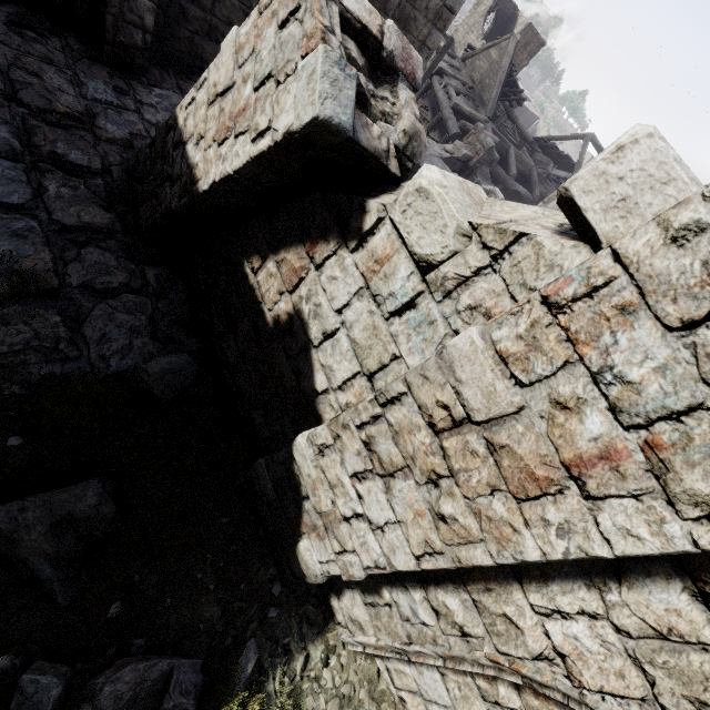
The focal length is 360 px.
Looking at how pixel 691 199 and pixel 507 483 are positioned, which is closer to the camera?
pixel 691 199

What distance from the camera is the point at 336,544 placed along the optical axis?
10.7 ft

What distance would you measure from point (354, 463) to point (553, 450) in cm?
155

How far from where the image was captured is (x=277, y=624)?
150 inches

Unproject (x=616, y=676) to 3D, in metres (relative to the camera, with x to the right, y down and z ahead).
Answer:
(1.54, 1.89, 2.09)

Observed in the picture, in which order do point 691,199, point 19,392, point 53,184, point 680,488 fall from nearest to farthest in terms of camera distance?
point 691,199
point 680,488
point 19,392
point 53,184

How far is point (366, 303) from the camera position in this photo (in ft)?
9.86

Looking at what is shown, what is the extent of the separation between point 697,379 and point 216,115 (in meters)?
4.16

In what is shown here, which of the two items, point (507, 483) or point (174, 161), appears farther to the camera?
point (174, 161)

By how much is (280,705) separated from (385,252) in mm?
4200

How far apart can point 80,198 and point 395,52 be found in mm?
4861

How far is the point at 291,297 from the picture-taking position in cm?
372

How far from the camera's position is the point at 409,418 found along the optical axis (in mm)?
2436

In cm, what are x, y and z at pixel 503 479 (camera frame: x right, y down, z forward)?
(85, 71, 203)

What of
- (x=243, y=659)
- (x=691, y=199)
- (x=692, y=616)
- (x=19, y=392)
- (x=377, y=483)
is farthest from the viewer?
(x=19, y=392)

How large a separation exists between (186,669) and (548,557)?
10.3 ft

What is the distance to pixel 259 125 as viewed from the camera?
9.43 feet

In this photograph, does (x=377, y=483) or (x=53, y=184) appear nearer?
(x=377, y=483)

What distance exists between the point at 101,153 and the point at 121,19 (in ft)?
9.16

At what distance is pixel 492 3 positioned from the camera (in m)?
36.4

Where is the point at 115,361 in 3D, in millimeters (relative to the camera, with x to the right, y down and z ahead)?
(-3038, 78, 4512)

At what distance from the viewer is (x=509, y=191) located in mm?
21438

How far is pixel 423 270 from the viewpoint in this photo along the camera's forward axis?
256 centimetres
